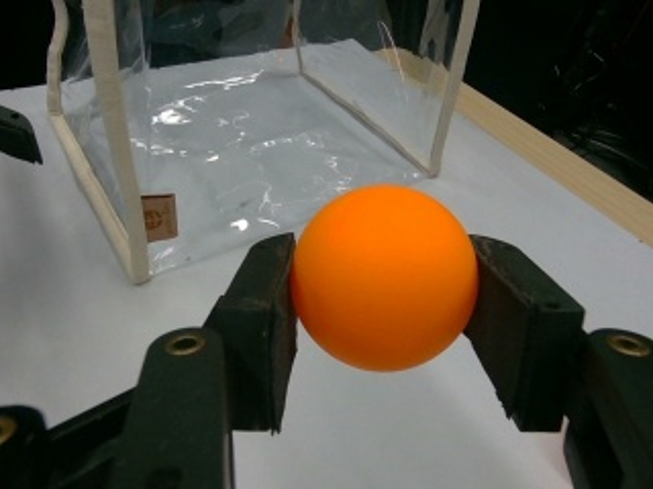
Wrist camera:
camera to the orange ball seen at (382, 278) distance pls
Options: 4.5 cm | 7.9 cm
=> 7.9 cm
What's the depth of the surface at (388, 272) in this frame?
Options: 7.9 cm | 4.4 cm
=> 7.9 cm
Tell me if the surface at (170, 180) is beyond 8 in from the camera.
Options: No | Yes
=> Yes
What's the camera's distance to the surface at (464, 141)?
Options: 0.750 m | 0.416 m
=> 0.416 m
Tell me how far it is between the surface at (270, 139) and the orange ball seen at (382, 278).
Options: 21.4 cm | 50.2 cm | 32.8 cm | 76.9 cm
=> 32.8 cm
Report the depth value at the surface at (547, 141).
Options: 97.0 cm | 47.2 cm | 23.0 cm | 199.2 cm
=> 47.2 cm
